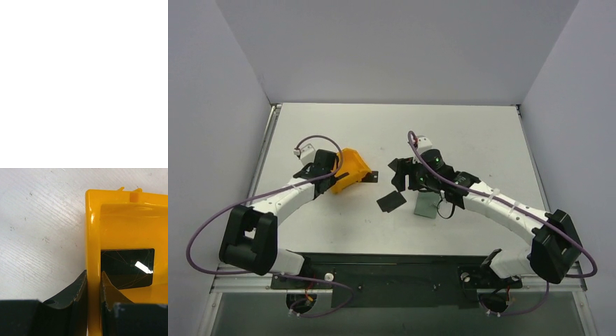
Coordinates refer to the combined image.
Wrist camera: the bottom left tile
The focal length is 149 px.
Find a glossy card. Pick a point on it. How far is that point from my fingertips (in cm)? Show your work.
Where the fingertips would meet: pixel (94, 274), depth ≈ 14.9 cm
Glossy card: pixel (127, 268), depth ≈ 19.6 cm
Forward = object depth − fingertip depth = 19.6 − 14.9 = 4.7 cm
Right of the fingertips ≈ 4.2 cm
Down from the fingertips ≈ -0.3 cm
Distance = √(forward² + right² + down²) = √(4.7² + 4.2² + (-0.3)²) = 6.3 cm
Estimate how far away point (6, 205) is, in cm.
17.1
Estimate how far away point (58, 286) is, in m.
0.197
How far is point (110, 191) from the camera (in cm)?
10.8
